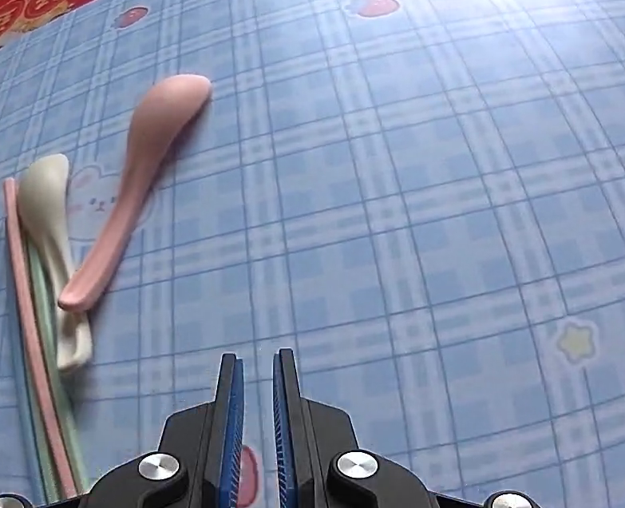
- which one is more distant the spot at 164,489 or the spot at 506,370
- I think the spot at 506,370.
- Compute the depth difference, the spot at 140,130 minus the spot at 384,327. Measure in centimetres.
- It's 5.5 cm farther away.
- The spot at 242,207 and the spot at 140,130: distance? Measure in centimetres.
- Around 7.1 cm.
- how far away is the spot at 549,341 from the camera in this shot
Measure in centimetres.
- Close to 16.2 cm.
- How far does the camera sit from the spot at 242,207? Measure in centimetres.
- Somewhere near 21.7 cm.
- Is the spot at 196,49 nearer than 50 cm to the camera or not?
- yep
